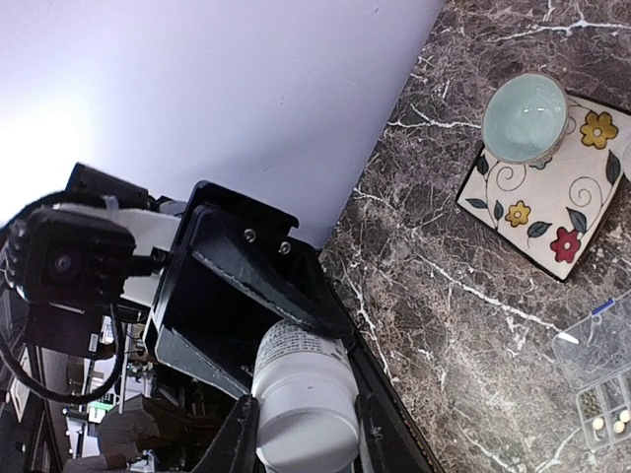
1. Judge whether the surface at (516,124) lies more than 30 inches away from the camera. (yes/no)
No
2. How far back from the lens is the surface at (409,70), in inches?
About 26.7 inches
3. What's farther from the viewpoint: the surface at (167,444) or the surface at (399,57)?
The surface at (167,444)
4. The surface at (253,29) is how far from the camera, in inches?
About 22.0 inches
5. Please estimate how far the surface at (82,413) lies from the surface at (399,57). Give it in inches.
About 155.7 inches
